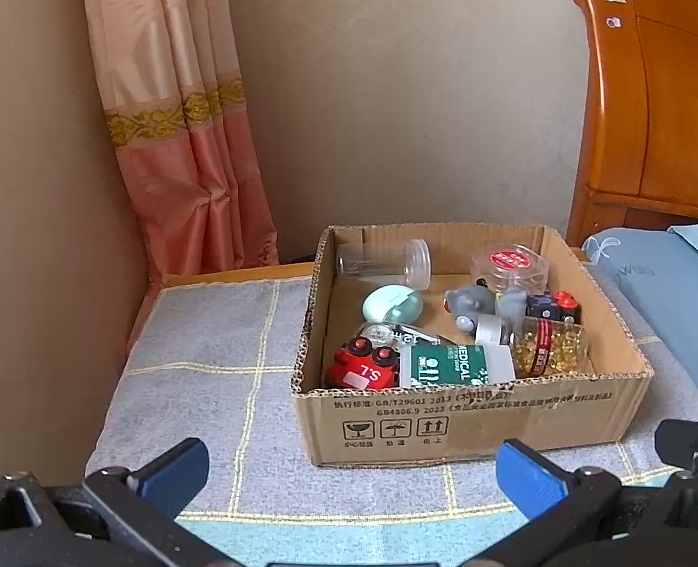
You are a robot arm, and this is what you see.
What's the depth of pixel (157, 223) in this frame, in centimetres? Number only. 75.7
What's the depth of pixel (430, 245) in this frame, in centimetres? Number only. 47.9
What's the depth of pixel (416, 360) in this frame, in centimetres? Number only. 31.3
